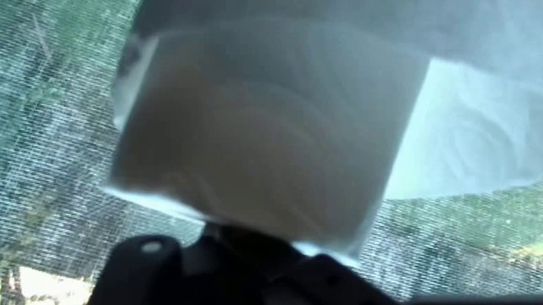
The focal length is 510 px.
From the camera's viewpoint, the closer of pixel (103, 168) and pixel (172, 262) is pixel (172, 262).
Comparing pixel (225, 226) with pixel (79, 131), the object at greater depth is pixel (79, 131).
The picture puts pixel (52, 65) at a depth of 25.8 cm.
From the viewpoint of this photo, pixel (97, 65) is 26.4 cm away.
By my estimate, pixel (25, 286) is 23.8 cm from the camera.
